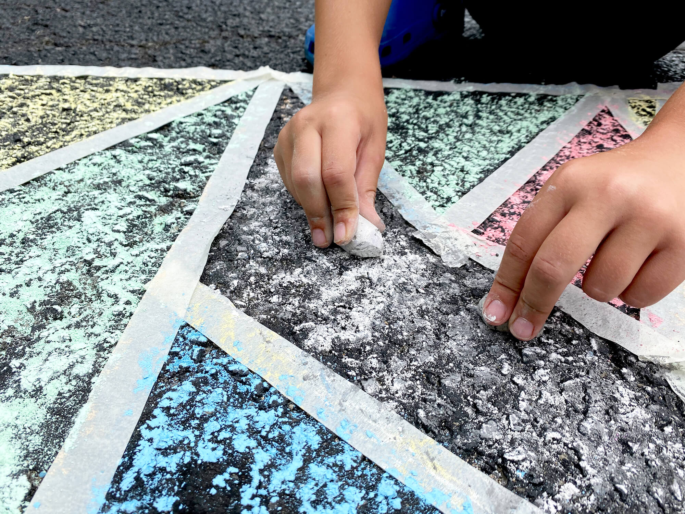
Input: At what distance from the camera does the white chalk stick seen at (365,240) appear?
Output: The camera is 46.0 centimetres from the white chalk stick seen at (365,240).
Input: Is it more than 100 centimetres from the camera to the masking tape strip seen at (521,165)?
Output: No.
Input: Compute the depth of the point at (319,270) in camera coordinates.
Output: Looks like 46.9 centimetres.
Input: Which lies at a shorter distance from the camera: the point at (292,249) or the point at (223,33)?
Output: Looks like the point at (292,249).
Input: Can you tell how far the point at (55,398) is from the camera?
Output: The point at (55,398) sits about 39.9 centimetres away.
